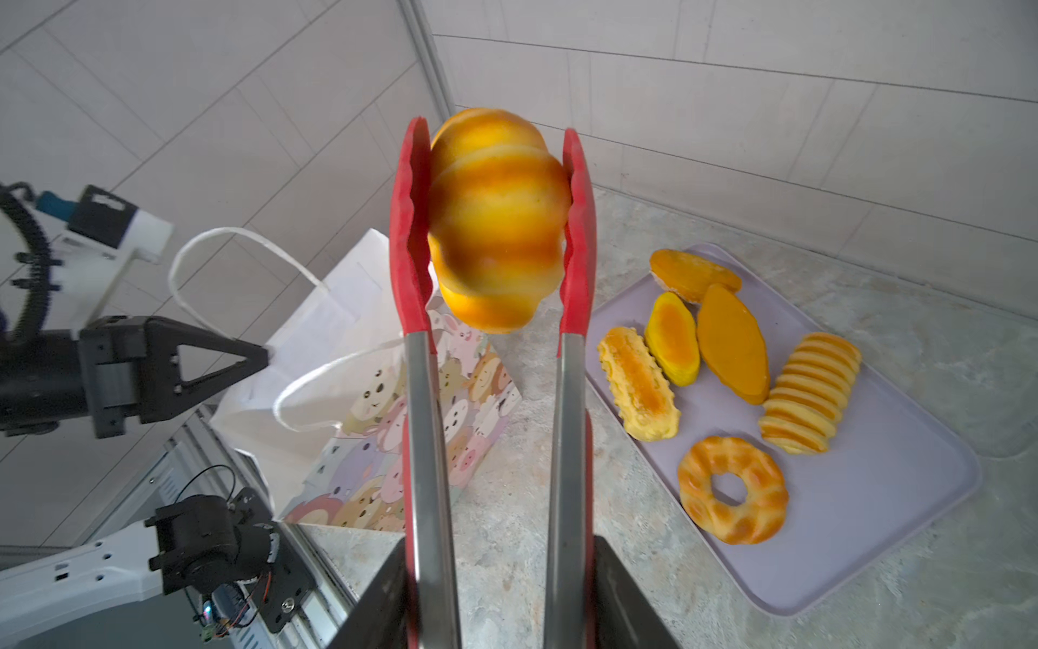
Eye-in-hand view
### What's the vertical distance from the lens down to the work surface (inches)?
19.1 in

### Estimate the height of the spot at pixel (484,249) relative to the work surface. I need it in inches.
15.7 in

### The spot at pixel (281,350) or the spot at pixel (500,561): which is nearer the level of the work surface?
The spot at pixel (500,561)

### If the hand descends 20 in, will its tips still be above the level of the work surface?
Nope

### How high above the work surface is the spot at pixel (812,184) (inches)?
2.9 in

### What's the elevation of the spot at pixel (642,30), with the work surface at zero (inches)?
8.5 in

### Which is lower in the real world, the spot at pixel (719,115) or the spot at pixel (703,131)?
The spot at pixel (703,131)

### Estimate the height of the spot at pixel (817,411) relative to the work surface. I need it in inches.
1.8 in

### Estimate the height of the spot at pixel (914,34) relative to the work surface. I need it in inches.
9.1 in

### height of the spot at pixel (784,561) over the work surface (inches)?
0.0 in

